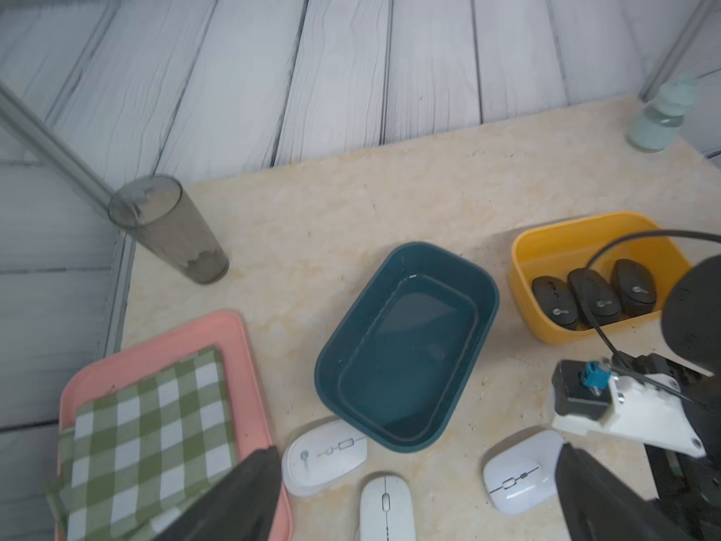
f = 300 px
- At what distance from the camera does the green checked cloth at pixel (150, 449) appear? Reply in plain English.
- 13.2 inches from the camera.
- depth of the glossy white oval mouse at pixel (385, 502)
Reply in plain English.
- 12.5 inches, roughly.
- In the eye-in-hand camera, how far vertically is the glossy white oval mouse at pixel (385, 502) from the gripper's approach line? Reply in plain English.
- Jog 9.7 inches down.
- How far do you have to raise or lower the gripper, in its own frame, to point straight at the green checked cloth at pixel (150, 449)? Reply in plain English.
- Move the gripper 8.6 inches down.
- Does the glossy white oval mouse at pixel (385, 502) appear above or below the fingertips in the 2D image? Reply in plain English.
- The glossy white oval mouse at pixel (385, 502) appears below the fingertips in the 2D image.
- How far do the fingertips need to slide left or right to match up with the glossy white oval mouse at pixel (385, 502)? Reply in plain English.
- Just about 0.9 inches to the left.
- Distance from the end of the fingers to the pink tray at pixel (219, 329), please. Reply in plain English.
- That's about 16.5 inches.
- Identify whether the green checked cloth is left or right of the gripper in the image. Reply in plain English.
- For the green checked cloth, it's left.
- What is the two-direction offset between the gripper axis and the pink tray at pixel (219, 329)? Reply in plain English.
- Shift 10.3 inches to the left and 6.2 inches down.
